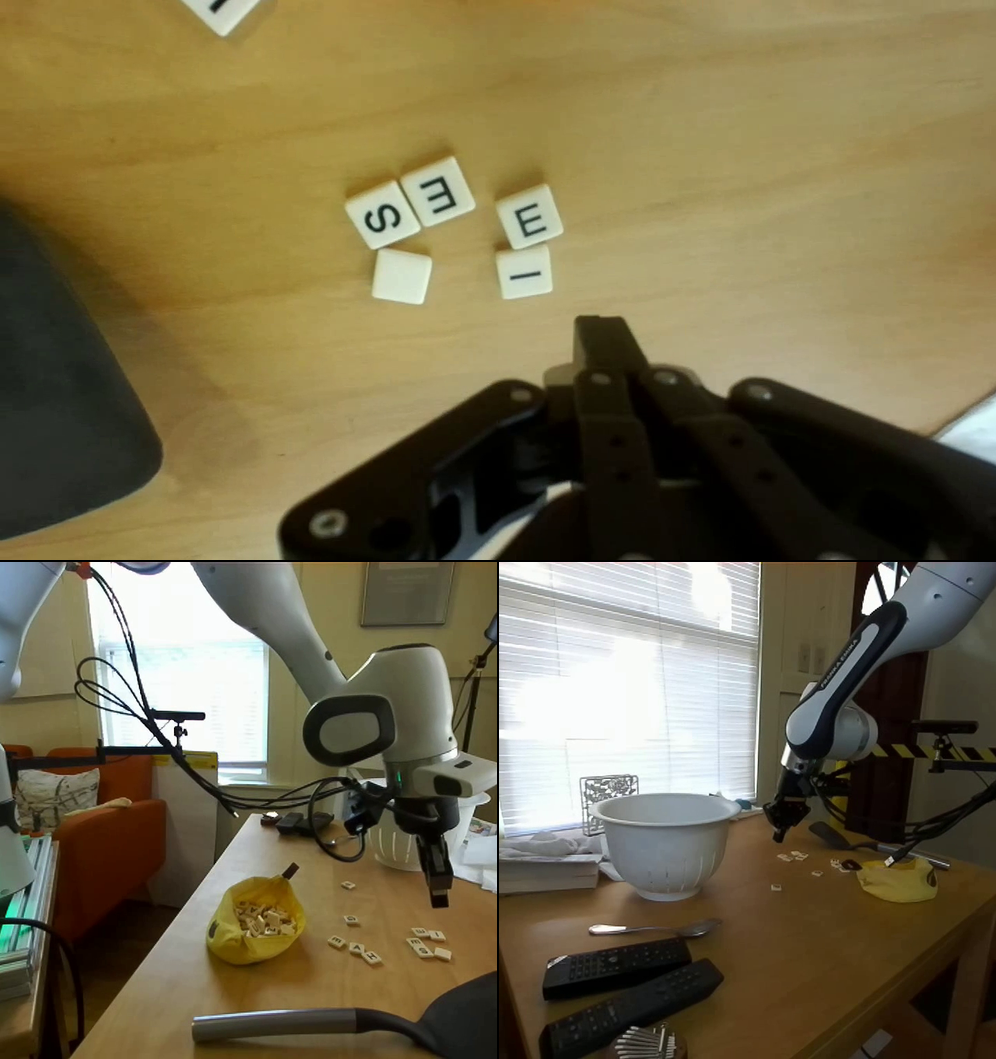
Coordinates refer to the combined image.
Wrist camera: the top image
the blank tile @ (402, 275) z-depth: 19.7 centimetres.
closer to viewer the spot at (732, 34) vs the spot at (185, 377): The spot at (732, 34).
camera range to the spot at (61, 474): 17.9 centimetres.
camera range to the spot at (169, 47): 15.4 centimetres.
